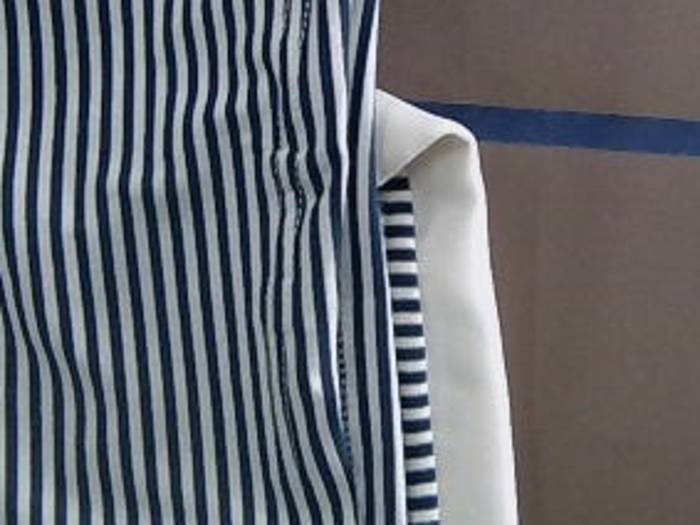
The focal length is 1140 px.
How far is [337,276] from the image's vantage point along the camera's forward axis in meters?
0.300

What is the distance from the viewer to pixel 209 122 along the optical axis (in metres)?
0.302

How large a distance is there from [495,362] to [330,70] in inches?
3.45

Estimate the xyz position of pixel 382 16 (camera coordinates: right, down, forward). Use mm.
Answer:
(9, -68, 310)

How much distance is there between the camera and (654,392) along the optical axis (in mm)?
308

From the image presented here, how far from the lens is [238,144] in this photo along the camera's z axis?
0.987ft

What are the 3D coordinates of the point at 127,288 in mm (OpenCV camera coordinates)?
(-58, 6, 308)

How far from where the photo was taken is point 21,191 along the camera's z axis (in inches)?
11.98

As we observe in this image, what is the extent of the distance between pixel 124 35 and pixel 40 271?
6.5 cm

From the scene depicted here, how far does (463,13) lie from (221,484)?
0.464 feet

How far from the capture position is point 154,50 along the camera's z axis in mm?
304

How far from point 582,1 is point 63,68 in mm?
141

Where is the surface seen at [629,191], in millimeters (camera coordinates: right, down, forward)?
(76, -19, 305)

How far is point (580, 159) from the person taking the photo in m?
0.306

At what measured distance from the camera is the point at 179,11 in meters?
0.302

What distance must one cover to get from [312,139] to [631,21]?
0.305ft

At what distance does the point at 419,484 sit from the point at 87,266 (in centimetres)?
10.4

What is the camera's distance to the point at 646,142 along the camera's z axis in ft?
0.996
